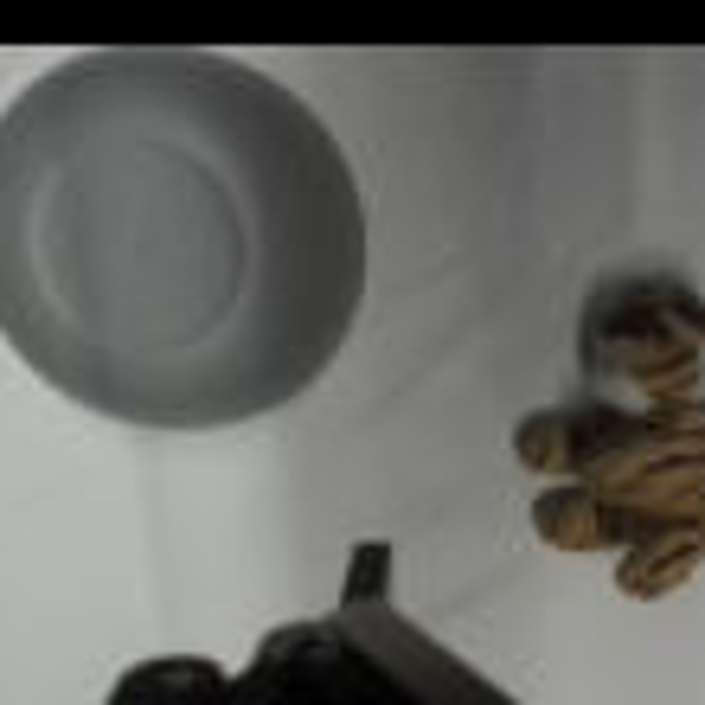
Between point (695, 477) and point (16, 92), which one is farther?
point (16, 92)

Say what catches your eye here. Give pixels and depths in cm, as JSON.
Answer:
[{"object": "grey bowl", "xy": [169, 233], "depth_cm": 33.1}]

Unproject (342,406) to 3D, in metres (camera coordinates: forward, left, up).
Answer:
(0.392, 0.004, -0.028)

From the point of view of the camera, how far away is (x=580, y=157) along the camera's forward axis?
37.4 cm

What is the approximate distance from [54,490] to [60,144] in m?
0.170

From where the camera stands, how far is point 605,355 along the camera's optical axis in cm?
34.7

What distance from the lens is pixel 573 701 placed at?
40.3 cm

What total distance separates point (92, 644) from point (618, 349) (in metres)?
0.309

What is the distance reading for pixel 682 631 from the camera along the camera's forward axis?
1.297 ft

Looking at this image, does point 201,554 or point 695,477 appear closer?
point 695,477

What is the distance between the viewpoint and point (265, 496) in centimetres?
39.9

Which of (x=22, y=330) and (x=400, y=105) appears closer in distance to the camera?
(x=22, y=330)

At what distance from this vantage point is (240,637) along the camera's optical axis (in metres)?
0.408

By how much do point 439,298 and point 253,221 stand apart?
0.325ft

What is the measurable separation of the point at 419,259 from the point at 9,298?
17.8 cm

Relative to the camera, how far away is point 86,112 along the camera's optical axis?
337 mm

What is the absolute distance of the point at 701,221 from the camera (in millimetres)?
374

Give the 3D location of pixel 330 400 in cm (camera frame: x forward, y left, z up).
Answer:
(39.2, 1.1, -2.5)
